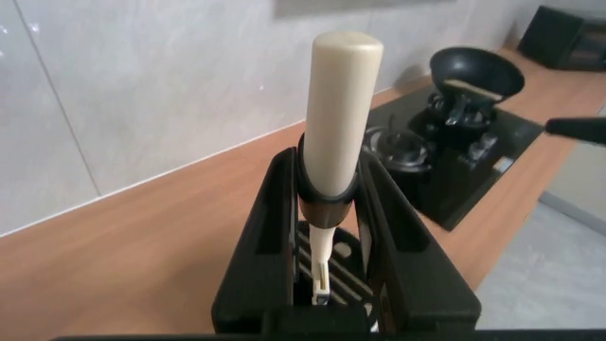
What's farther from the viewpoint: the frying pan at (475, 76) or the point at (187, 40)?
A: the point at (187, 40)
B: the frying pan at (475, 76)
B
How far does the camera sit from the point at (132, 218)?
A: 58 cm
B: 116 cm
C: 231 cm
A
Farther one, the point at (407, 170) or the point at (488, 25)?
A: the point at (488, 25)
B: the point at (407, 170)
A
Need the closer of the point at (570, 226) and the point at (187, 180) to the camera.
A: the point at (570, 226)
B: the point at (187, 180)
B
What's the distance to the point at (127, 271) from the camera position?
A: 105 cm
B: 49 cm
B
